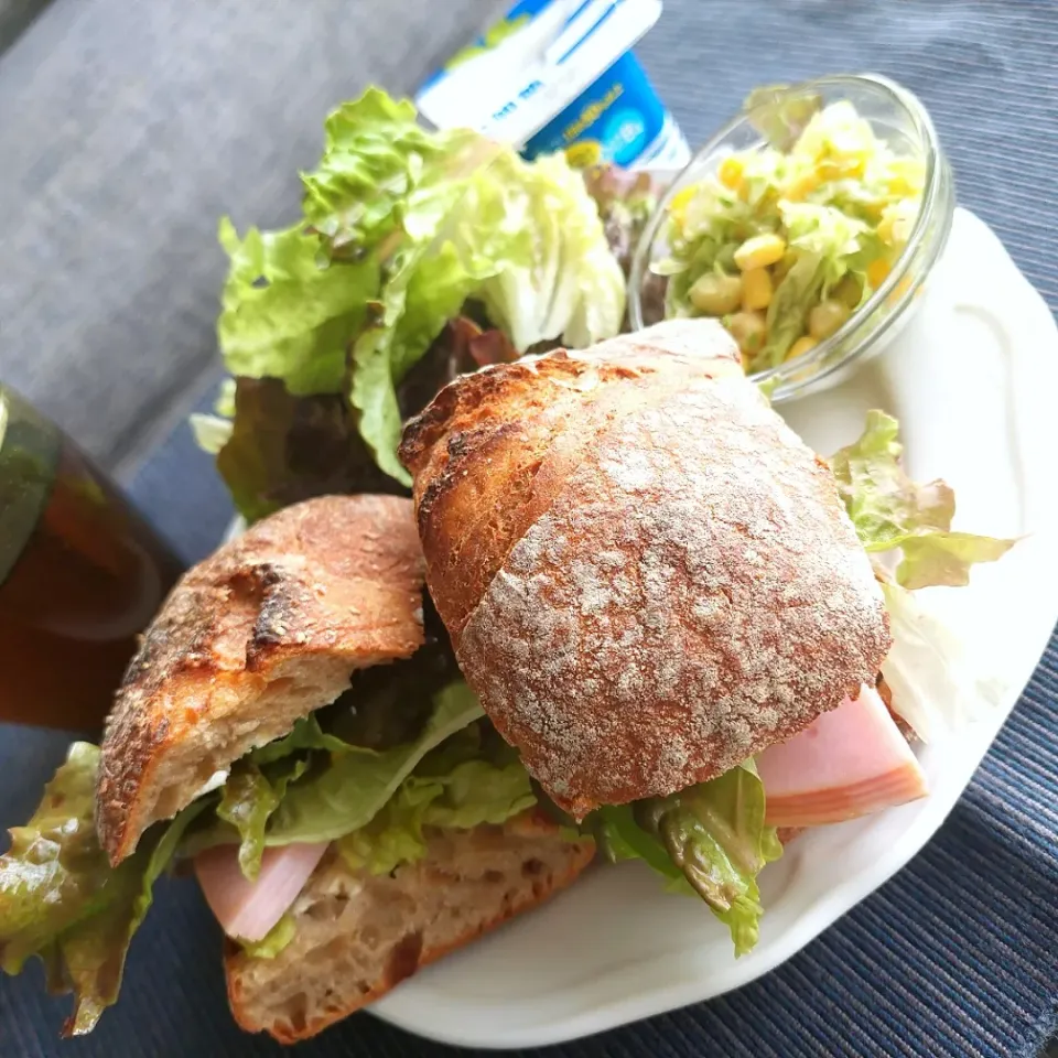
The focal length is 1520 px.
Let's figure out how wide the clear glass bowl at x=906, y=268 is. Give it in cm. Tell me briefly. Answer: To fit around the clear glass bowl at x=906, y=268, the fingers should spread 8.9 cm.
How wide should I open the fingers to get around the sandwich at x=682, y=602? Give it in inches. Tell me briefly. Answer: Side to side, the width of the sandwich at x=682, y=602 is about 4.0 in.
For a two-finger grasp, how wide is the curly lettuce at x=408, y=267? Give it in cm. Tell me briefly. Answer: The physical width of the curly lettuce at x=408, y=267 comes out to 10.5 cm.
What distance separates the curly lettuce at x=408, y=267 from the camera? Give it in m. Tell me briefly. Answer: The estimated depth of the curly lettuce at x=408, y=267 from the camera is 0.390 m.
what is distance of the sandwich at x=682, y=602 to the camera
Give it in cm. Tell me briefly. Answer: Looking through the camera, the sandwich at x=682, y=602 is about 29.6 cm away.
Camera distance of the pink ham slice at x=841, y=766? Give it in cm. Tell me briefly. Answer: From the lens, the pink ham slice at x=841, y=766 is about 31.7 cm away.
